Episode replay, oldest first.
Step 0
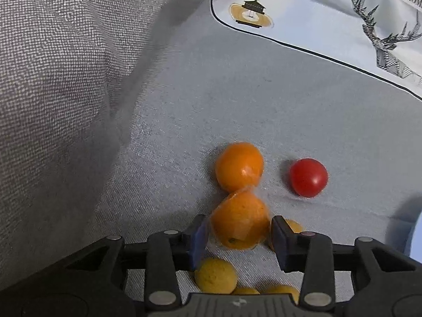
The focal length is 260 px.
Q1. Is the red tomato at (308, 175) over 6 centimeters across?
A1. nope

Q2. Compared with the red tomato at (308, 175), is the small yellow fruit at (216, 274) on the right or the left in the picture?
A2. left

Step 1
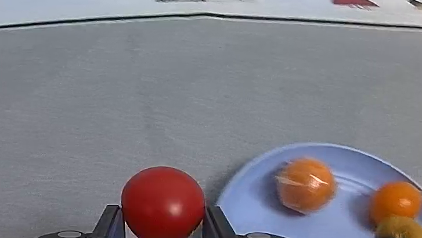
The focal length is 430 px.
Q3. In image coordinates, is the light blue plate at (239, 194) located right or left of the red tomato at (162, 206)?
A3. right

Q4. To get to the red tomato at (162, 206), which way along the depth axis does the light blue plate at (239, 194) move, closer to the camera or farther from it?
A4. closer

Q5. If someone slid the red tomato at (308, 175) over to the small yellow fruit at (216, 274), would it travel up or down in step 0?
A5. down

